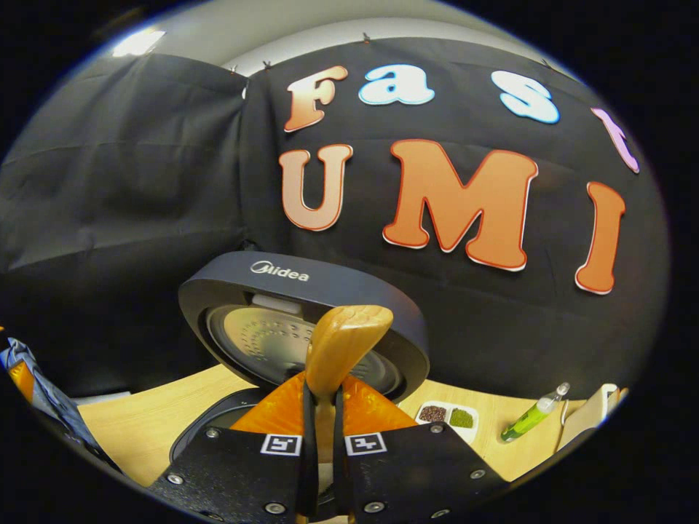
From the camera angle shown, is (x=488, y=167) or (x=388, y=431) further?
(x=488, y=167)

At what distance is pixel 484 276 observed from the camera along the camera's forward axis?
1.591 feet

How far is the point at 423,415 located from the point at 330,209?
2.160 ft

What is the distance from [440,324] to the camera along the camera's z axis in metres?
0.552

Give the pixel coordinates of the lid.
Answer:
(303, 328)

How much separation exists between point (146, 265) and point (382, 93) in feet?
3.244

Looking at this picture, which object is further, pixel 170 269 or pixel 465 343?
pixel 170 269

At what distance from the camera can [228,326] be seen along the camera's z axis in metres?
0.178

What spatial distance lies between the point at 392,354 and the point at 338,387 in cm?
3.7

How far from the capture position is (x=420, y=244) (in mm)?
548

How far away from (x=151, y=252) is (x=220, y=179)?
0.408m

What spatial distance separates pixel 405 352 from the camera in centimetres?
11.9

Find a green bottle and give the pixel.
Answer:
(529, 420)

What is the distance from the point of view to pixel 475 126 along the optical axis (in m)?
0.420

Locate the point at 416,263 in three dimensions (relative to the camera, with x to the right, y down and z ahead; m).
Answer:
(0.166, 0.005, 0.563)

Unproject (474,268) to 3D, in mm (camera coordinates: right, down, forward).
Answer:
(297, 15, 496)

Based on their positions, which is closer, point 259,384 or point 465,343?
point 259,384

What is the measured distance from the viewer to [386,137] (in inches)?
21.03

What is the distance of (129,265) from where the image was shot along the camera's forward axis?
52.2 centimetres
